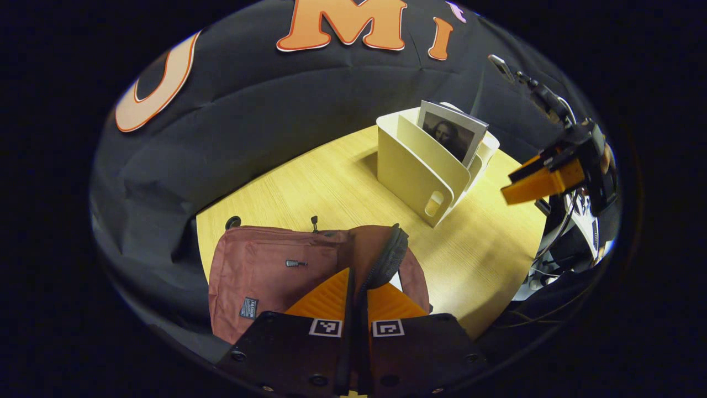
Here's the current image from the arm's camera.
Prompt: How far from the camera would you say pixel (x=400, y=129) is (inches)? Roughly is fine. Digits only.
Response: 15

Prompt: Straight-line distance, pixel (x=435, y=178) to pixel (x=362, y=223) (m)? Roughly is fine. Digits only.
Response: 0.19

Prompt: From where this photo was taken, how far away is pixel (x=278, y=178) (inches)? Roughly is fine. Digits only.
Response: 19

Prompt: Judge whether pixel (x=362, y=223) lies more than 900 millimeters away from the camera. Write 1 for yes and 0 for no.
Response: 0

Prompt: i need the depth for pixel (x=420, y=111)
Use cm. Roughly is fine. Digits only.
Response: 35

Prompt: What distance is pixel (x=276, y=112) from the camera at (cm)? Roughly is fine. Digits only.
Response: 33

